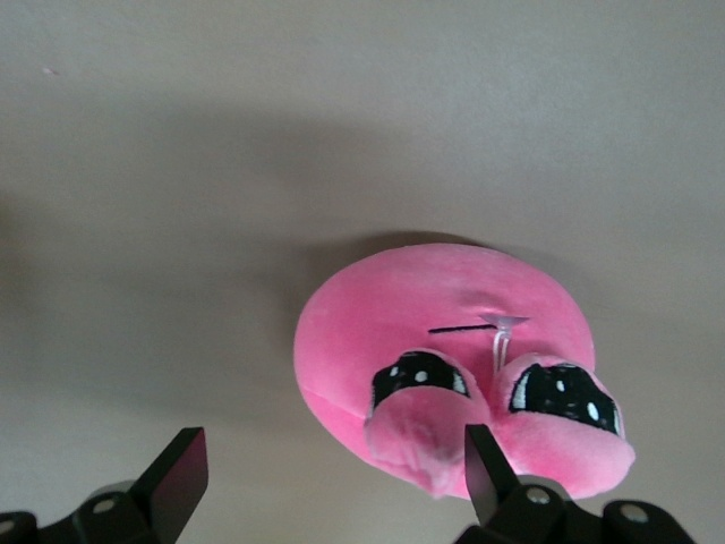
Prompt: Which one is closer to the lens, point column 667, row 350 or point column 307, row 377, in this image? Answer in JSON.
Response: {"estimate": "point column 307, row 377"}

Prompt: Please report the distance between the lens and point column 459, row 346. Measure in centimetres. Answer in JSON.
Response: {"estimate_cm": 21.1}

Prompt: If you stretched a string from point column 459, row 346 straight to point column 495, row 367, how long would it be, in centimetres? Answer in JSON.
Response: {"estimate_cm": 1.9}

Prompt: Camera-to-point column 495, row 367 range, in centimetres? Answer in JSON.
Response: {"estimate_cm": 20.3}

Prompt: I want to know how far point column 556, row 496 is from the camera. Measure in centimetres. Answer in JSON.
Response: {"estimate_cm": 10.3}

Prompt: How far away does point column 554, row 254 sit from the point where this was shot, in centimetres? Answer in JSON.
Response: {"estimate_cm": 31.9}

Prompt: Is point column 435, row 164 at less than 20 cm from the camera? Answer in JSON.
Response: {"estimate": false}

